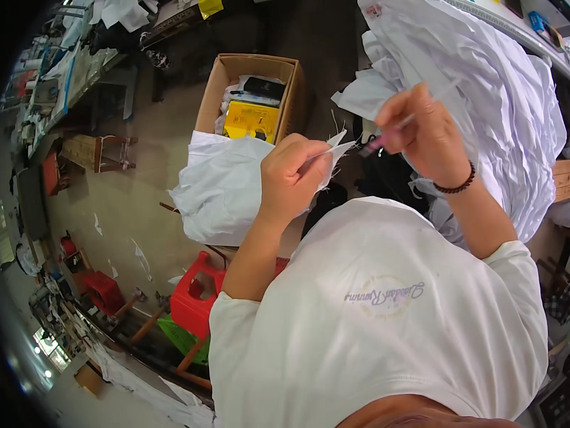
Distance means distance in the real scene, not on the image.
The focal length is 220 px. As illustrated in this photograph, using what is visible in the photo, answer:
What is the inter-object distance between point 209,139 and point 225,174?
177mm

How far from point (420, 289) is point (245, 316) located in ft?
0.706

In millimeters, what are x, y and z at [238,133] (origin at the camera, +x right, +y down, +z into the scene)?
(-163, -268, 691)

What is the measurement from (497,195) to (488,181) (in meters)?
0.069

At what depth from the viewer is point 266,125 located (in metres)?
0.663

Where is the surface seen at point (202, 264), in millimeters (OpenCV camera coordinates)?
(-583, 347, 1426)

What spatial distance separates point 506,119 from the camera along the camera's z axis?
8.73 inches

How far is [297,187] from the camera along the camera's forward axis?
0.230m

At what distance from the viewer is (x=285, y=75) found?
58.7 centimetres

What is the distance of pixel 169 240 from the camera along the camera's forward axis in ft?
6.134

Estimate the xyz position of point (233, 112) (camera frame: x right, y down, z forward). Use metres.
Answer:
(-0.184, -0.338, 0.674)

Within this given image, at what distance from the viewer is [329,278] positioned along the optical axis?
0.686 ft

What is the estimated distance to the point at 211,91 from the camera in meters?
0.637

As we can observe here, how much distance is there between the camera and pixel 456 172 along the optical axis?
157 millimetres

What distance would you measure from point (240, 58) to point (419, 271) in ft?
2.454

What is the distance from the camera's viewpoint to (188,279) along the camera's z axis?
137.4 cm
